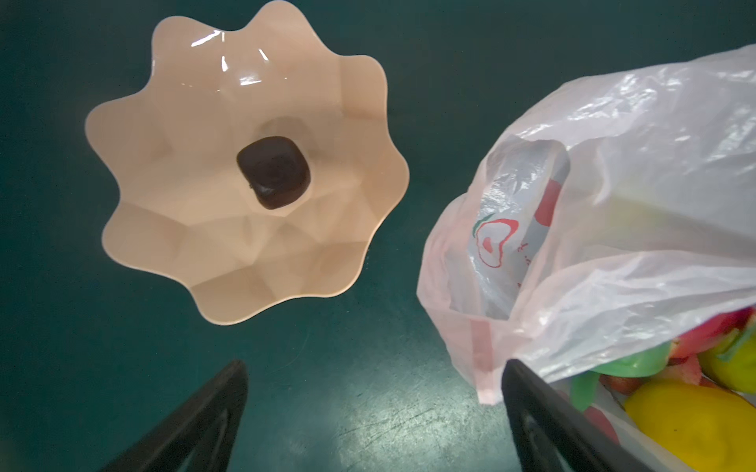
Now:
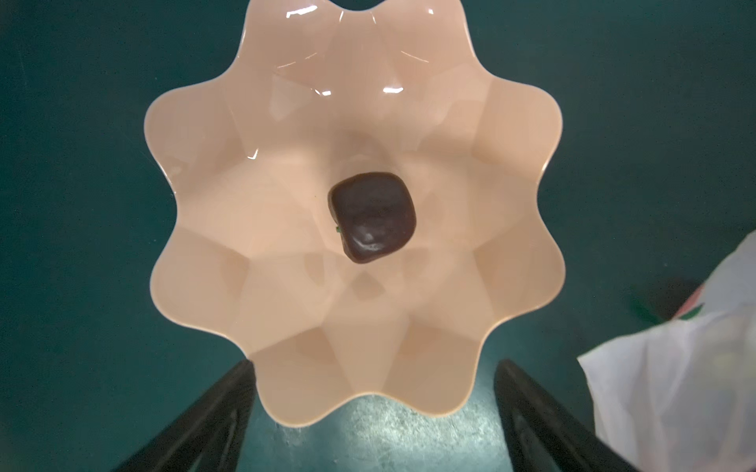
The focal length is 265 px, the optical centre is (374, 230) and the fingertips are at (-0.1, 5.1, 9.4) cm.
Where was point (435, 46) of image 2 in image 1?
[297, 43]
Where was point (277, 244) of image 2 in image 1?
[210, 214]
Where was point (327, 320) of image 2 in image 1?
[257, 261]
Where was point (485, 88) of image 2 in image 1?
[337, 65]
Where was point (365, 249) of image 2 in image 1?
[267, 190]
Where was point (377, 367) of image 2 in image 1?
[297, 281]
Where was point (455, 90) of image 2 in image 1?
[319, 71]
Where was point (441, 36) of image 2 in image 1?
[298, 36]
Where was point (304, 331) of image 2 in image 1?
[238, 269]
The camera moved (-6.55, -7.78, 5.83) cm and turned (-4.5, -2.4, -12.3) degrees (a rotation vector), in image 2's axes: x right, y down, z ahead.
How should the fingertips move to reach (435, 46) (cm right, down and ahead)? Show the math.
Match in image 1: (297, 43)
Lens distortion: small
Corrected for the turn = (297, 43) rotated by (4.5, 2.4, 12.3) degrees = (350, 0)
Shift in x = 350 − 435 = -85 px
Pixels from centre = 350 − 374 = -24 px
Depth = (focal length × move right − pixels from centre × move ahead) ÷ shift = (265 × (-6.55) − (-24) × 5.83) ÷ (-85) = (-1735.75 − (-139.92)) ÷ (-85) = -1595.83 ÷ (-85) = 18.8 cm
Right of the camera ≈ 4.3 cm
Down from the camera ≈ -12.2 cm
From the fingertips = (right, down, depth) − fingertips = (4.3, -12.2, 18.8) − (-0.1, 5.1, 9.4) = (4.4, -17.3, 9.4) cm
Would the fingertips close on that exact spot? no
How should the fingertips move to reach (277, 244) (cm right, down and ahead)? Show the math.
Match in image 1: (210, 214)
Lens distortion: small
Corrected for the turn = (210, 214) rotated by (4.5, 2.4, 12.3) degrees = (232, 161)
Shift in y = 161 − 244 = -83 px
Pixels from centre = 161 − 230 = -69 px
Depth = (focal length × move down − pixels from centre × move ahead) ÷ shift = (265 × (-7.78) − (-69) × 5.83) ÷ (-83) = (-2061.7 − (-402.27)) ÷ (-83) = -1659.43 ÷ (-83) = 20.0 cm
Right of the camera = (x − centre x) × depth ÷ focal length = (277 − 374) × 20.0 ÷ 265 = -7.3 cm
Down from the camera = (y − centre y) × depth ÷ focal length = (244 − 230) × 20.0 ÷ 265 = 1.1 cm
From the fingertips = (right, down, depth) − fingertips = (-7.3, 1.1, 20.0) − (-0.1, 5.1, 9.4) = (-7.2, -4.0, 10.6) cm
Would the fingertips close on that exact spot? no
